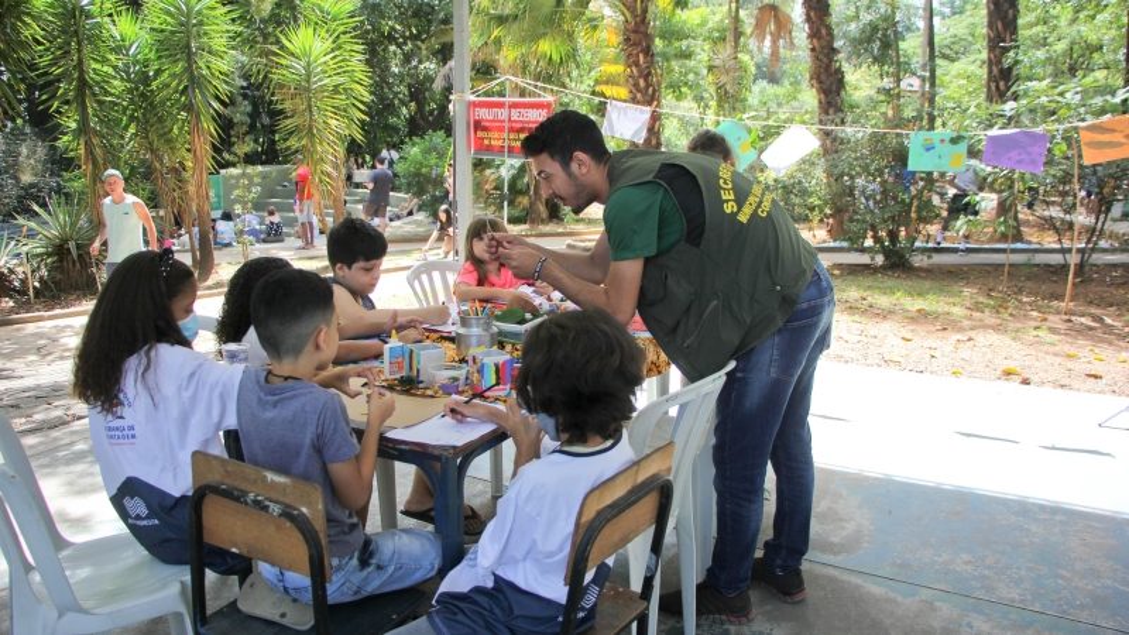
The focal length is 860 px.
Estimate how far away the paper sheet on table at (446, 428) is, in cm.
233.2
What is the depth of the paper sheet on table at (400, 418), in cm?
255.1
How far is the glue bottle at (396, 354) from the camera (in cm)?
285.7
